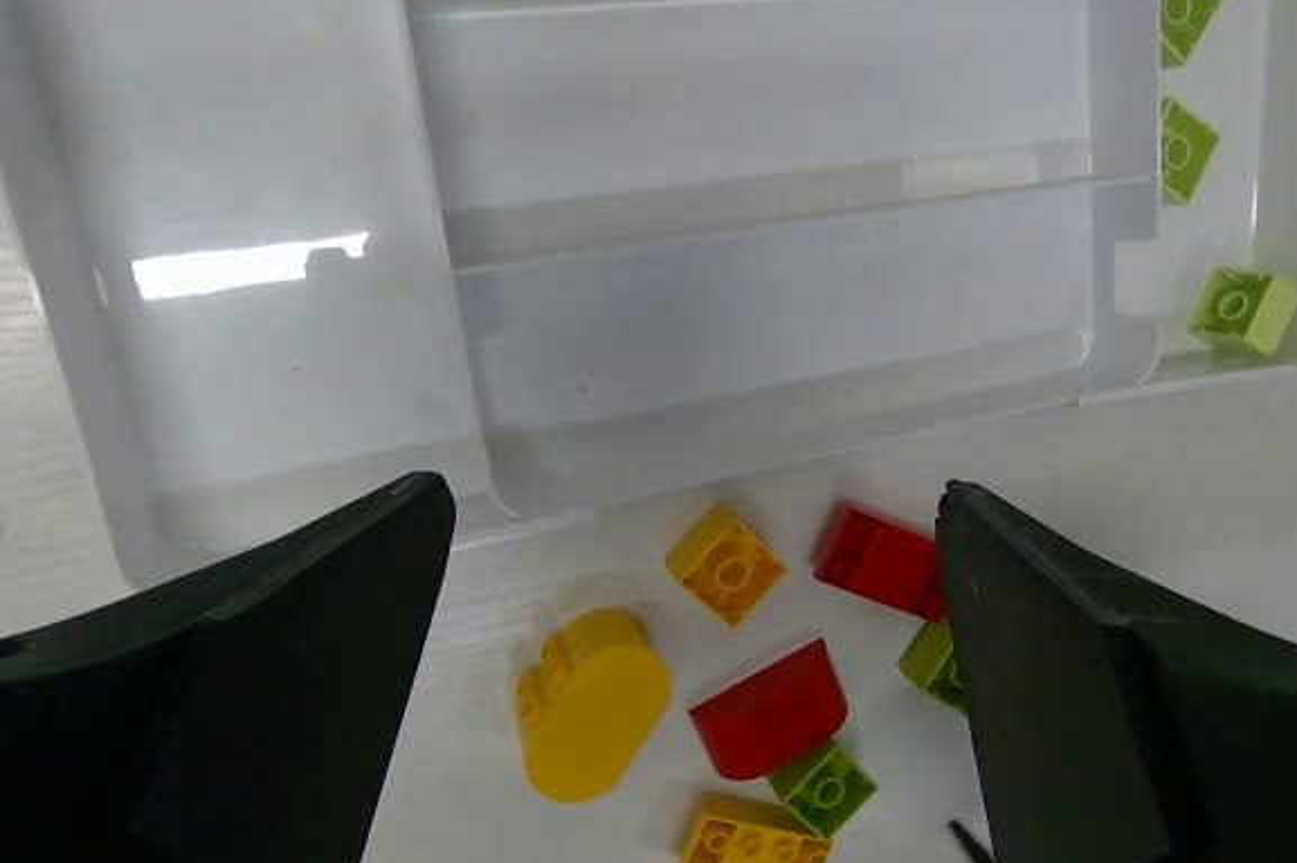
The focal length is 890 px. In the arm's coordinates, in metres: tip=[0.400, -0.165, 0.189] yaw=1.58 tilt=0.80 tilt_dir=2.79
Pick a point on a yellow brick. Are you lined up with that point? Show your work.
Yellow brick: at (722, 562)
Where the gripper would land if it went straight down: (538, 376)
Gap right in the image ≈ 0.063 m
Gap up in the image ≈ -0.070 m
Image right, in the arm's axes = (cos(yaw), sin(yaw)) = (cos(1.58), sin(1.58)) = (-0.009, 1.000)
Image up, in the arm's axes = (-sin(yaw), cos(yaw)) = (-1.000, -0.009)
Move = gap right × image right + gap up × image up = 0.063 × (-0.009, 1.000) + (-0.070) × (-1.000, -0.009) = (0.069, 0.064) m
Goal = tip + move = (0.400, -0.165) + (0.069, 0.064) = (0.469, -0.101) m
Length of the move = √(0.069² + 0.064²) = 0.094 m
Lined up (within 0.02 m)? 0.094 ≥ 0.02, so no
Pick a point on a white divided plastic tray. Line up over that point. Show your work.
White divided plastic tray: at (781, 135)
Where the gripper would land if it went straight down: (538, 376)
Gap right in the image ≈ 0.089 m
Gap up in the image ≈ 0.085 m
Image right, in the arm's axes = (cos(yaw), sin(yaw)) = (cos(1.58), sin(1.58)) = (-0.009, 1.000)
Image up, in the arm's axes = (-sin(yaw), cos(yaw)) = (-1.000, -0.009)
Move = gap right × image right + gap up × image up = 0.089 × (-0.009, 1.000) + 0.085 × (-1.000, -0.009) = (-0.086, 0.088) m
Goal = tip + move = (0.400, -0.165) + (-0.086, 0.088) = (0.314, -0.077) m
Length of the move = √((-0.086)² + 0.088²) = 0.123 m
Lined up already (within 0.02 m)? 0.123 ≥ 0.02, so no
